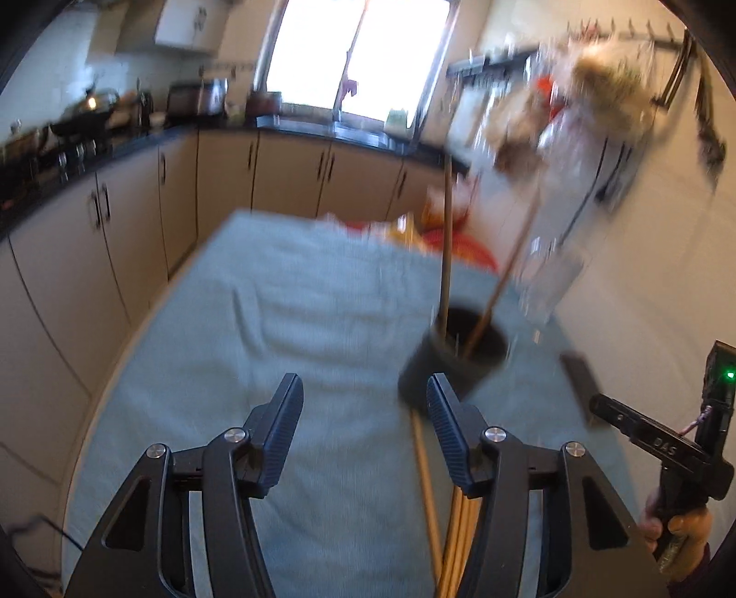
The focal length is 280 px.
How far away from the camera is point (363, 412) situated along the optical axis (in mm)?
264

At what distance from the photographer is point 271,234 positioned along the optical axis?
0.467 metres

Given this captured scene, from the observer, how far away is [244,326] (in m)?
0.300

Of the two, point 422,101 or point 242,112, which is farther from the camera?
point 422,101

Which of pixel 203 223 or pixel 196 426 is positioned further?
pixel 203 223

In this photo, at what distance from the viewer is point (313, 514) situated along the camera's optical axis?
0.575 ft

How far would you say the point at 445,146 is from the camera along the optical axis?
162.7 centimetres

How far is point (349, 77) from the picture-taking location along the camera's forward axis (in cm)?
123.6

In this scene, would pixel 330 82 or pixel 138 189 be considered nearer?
pixel 138 189

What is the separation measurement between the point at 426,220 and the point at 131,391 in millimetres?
1283

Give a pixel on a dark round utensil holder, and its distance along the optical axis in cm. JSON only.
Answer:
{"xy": [456, 359], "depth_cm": 22.0}

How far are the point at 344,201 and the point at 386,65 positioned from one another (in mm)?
1098

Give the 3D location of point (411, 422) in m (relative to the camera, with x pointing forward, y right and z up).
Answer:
(0.268, 0.045, -0.118)

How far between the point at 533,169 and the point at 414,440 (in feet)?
3.218

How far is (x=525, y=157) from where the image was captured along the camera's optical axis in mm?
804

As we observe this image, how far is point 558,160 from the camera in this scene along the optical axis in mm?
547

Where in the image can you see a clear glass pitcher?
(548, 285)

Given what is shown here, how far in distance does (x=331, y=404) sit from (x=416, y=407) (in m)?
0.087

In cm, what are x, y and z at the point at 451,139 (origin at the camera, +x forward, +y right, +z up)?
(147.7, 52.8, 103.3)
